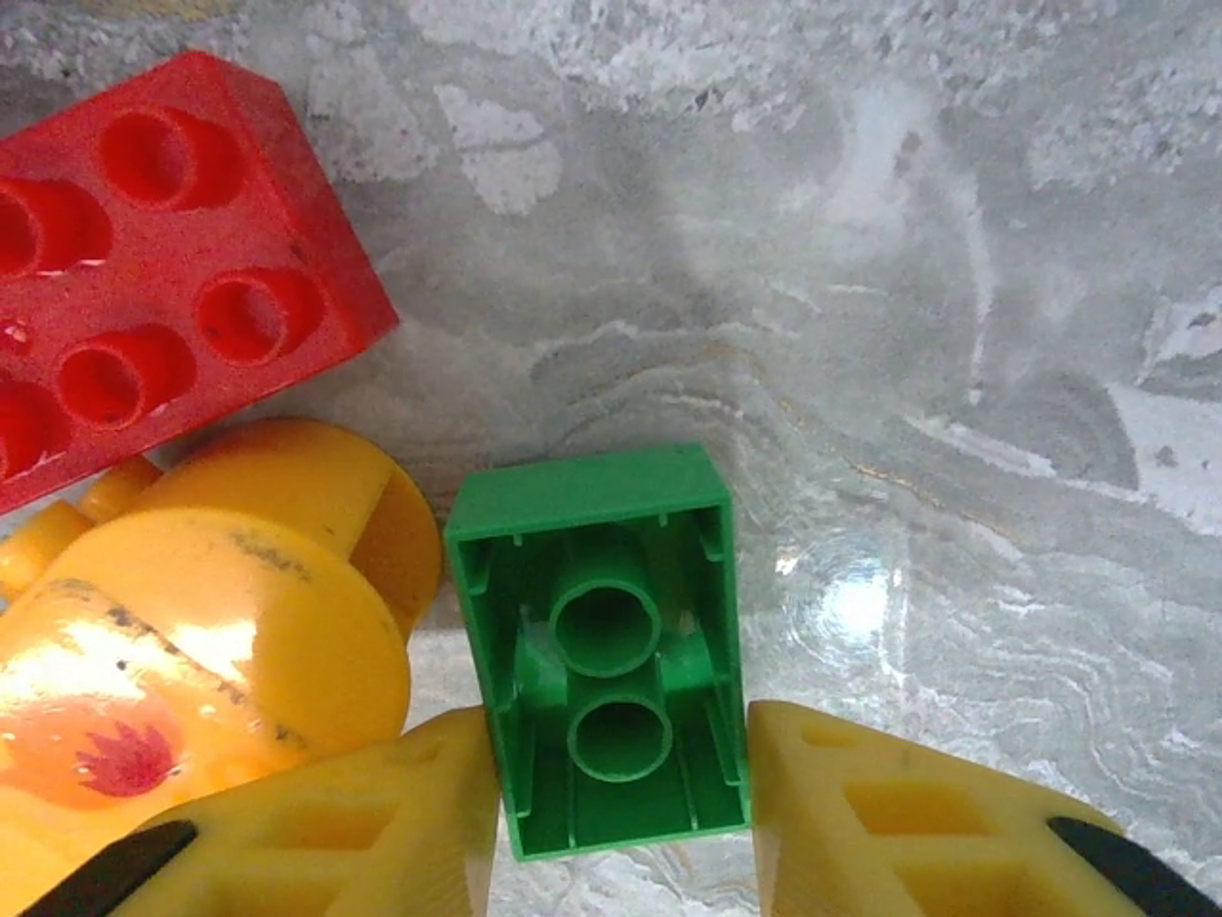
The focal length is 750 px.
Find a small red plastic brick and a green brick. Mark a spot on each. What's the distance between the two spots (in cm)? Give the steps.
Small red plastic brick: pixel (188, 276), depth ≈ 7.7 cm
Green brick: pixel (592, 564), depth ≈ 9.2 cm
Gap in the image plane ≈ 5.3 cm
Depth gap = 9.2 - 7.7 = 1.5 cm
Distance = √(gap in the image plane² + depth gap²) = √(5.3² + 1.5²) = 5.5 cm
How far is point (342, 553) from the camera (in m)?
0.080
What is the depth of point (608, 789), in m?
0.102
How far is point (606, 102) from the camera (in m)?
0.089
